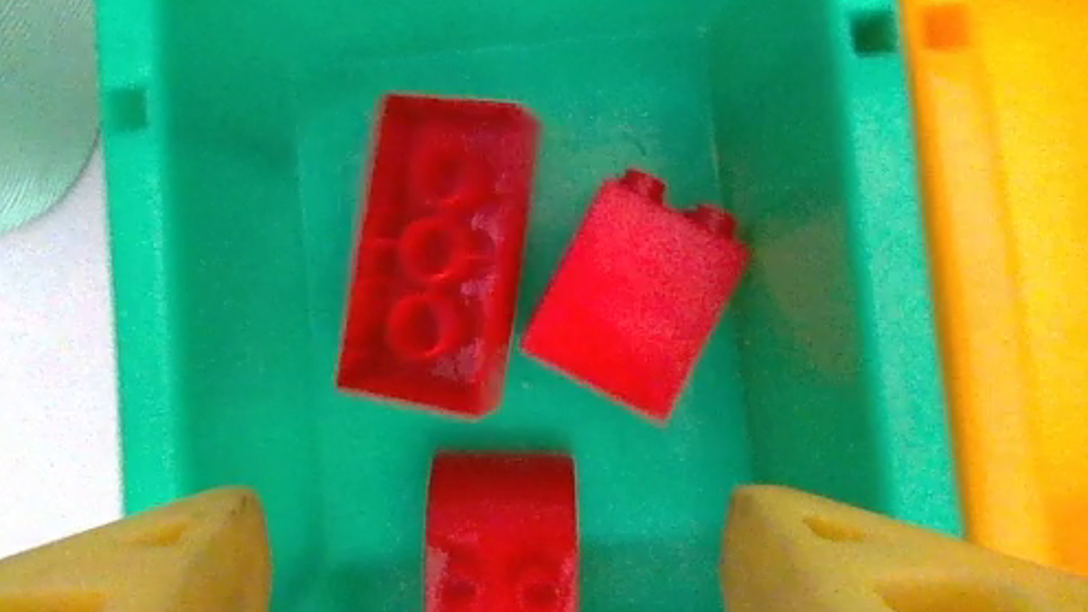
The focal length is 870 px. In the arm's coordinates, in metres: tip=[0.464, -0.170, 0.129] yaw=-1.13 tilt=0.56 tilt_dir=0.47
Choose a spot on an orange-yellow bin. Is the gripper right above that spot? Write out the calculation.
Orange-yellow bin: at (1051, 126)
Where the gripper would land: (502, 415)
Gap right in the image ≈ 0.126 m
Gap up in the image ≈ 0.064 m
Image right, in the arm's axes = (cos(yaw), sin(yaw)) = (cos(-1.13), sin(-1.13)) = (0.427, -0.904)
Image up, in the arm's axes = (-sin(yaw), cos(yaw)) = (0.904, 0.427)
Move = gap right * image right + gap up * image up = 0.126 * (0.427, -0.904) + 0.064 * (0.904, 0.427) = (0.112, -0.087) m
Goal = tip + move = (0.464, -0.170) + (0.112, -0.087) = (0.576, -0.257) m
Length of the move = sqrt(0.112^2 + (-0.087)^2) = 0.142 m
Lined up (within 0.02 m)? 0.142 >= 0.02, so no
